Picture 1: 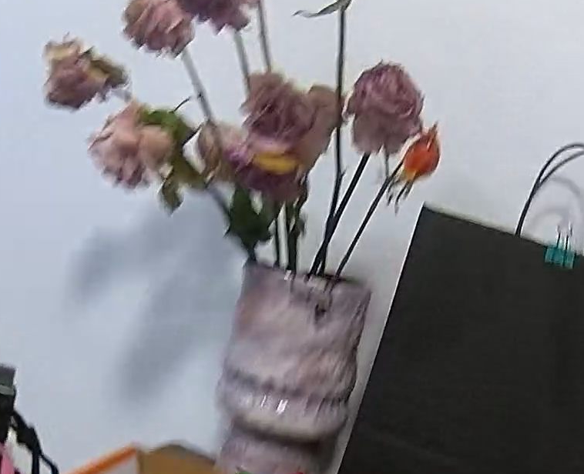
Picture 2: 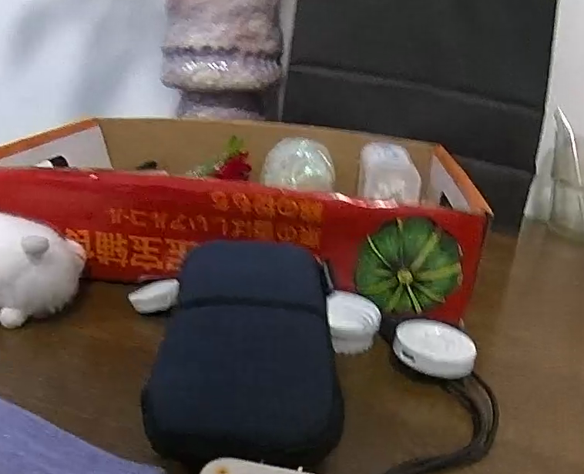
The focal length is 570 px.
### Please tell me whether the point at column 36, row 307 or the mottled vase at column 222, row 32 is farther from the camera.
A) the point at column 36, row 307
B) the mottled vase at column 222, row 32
B

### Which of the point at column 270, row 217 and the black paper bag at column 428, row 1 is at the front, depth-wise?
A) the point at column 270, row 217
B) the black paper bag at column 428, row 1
A

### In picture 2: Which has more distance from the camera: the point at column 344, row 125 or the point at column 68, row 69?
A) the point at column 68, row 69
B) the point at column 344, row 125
A

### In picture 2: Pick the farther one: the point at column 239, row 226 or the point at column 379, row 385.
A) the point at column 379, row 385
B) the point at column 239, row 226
B

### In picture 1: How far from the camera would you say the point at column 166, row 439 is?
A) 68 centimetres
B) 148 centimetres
A

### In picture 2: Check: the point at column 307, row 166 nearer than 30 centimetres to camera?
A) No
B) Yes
A

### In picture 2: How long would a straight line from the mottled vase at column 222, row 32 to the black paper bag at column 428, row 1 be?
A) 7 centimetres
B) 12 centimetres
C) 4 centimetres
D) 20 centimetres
D

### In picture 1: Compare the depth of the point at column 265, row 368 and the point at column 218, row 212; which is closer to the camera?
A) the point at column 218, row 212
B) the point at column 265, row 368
B

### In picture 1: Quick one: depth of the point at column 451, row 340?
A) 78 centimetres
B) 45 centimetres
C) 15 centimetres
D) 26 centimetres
B

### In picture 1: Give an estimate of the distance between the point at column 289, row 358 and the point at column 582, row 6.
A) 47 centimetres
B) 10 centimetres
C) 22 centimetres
A

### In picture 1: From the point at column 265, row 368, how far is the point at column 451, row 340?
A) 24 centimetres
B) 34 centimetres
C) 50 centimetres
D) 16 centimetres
D

